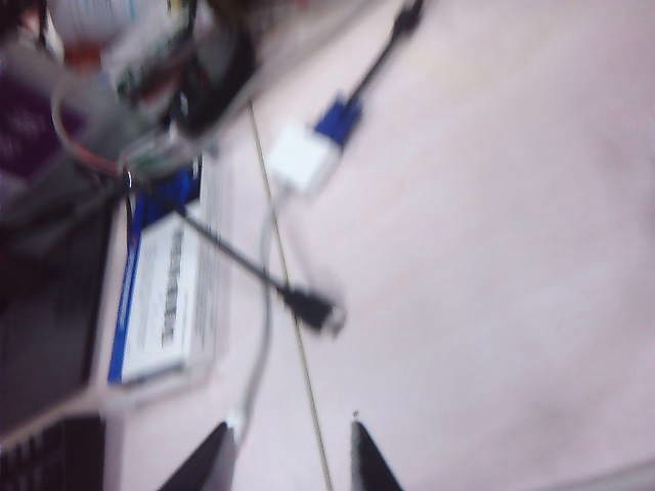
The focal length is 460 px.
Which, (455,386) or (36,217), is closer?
(455,386)

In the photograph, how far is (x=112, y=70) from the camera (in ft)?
1.561

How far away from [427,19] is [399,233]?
0.166 m

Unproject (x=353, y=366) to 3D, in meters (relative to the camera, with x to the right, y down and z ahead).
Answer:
(0.010, 0.067, 0.260)

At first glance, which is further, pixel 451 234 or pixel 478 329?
pixel 451 234

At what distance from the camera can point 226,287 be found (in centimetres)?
35.2

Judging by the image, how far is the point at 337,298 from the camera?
11.24 inches

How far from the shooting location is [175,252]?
37.3 centimetres

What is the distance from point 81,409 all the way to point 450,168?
0.372 meters

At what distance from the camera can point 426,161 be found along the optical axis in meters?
0.284

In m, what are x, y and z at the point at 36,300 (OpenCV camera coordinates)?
(-0.338, 0.060, 0.526)

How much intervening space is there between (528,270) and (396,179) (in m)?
0.104

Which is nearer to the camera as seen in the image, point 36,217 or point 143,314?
point 143,314

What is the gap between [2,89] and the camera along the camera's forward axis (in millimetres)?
410

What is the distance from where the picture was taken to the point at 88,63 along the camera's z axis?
19.61 inches

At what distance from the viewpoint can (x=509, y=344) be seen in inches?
8.44

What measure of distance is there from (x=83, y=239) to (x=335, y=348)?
1.218 ft

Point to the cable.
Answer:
(266,257)
